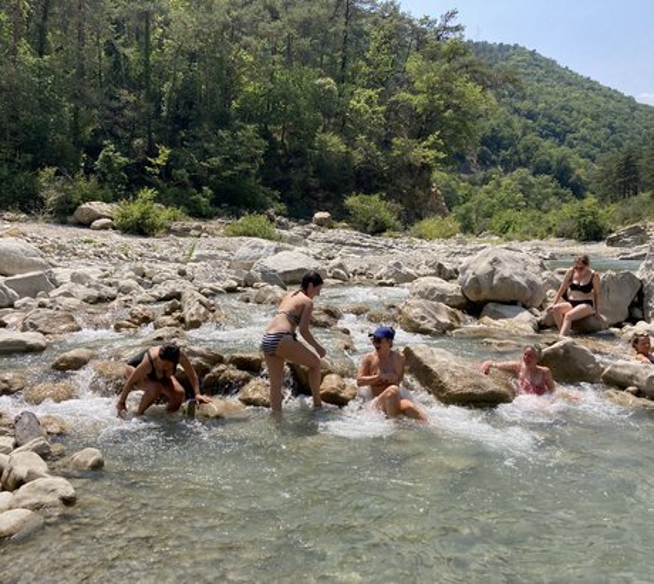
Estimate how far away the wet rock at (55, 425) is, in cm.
652.0
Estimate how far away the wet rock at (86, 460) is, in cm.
556.2
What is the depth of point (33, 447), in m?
5.71
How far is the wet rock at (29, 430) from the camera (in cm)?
600.8
